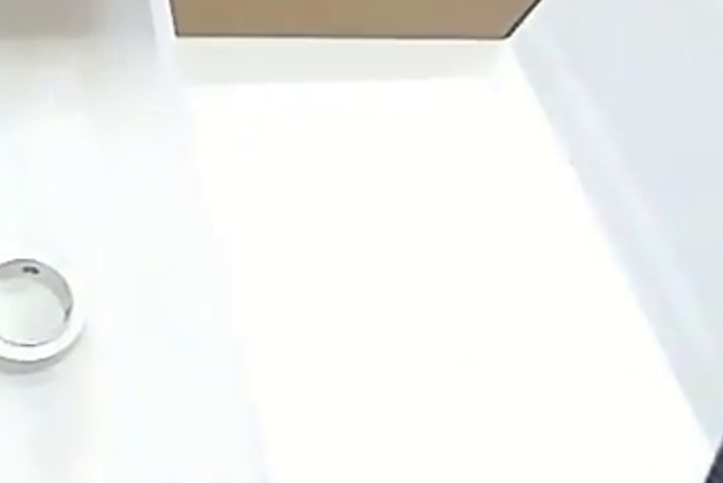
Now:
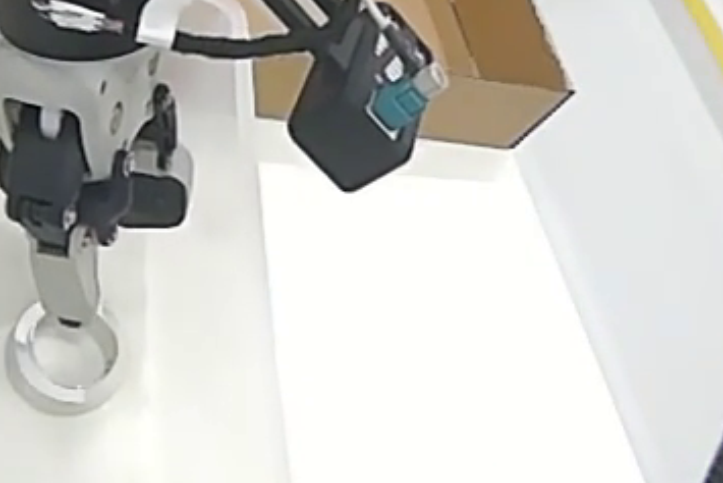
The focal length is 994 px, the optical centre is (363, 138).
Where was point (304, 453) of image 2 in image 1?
[291, 384]
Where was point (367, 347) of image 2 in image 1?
[353, 266]
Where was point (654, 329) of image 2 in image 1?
[696, 199]
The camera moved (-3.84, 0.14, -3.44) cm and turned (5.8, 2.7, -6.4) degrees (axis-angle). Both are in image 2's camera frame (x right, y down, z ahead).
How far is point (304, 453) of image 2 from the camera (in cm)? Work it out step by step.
Match in image 1: (291, 384)
Lens distortion: small
Without the rotation = (291, 384) rotated by (-5.8, -2.7, 6.4) degrees = (207, 483)
Shift in x = 207 - 304 = -97 px
Pixels from centre = 207 - 363 = -156 px
Depth = (focal length × move right - pixels from centre × move ahead) / shift = (994 × (-3.84) - (-156) × (-3.44)) / (-97) = (-3816.96 - 536.64) / (-97) = -4353.6 / (-97) = 44.9 cm
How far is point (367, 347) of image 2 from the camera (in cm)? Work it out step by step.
Match in image 1: (353, 266)
Lens distortion: small
Without the rotation = (353, 266) rotated by (-5.8, -2.7, 6.4) degrees = (285, 366)
Shift in x = 285 - 367 = -82 px
Pixels from centre = 285 - 363 = -78 px
Depth = (focal length × move right - pixels from centre × move ahead) / shift = (994 × (-3.84) - (-78) × (-3.44)) / (-82) = (-3816.96 - 268.32) / (-82) = -4085.28 / (-82) = 49.8 cm
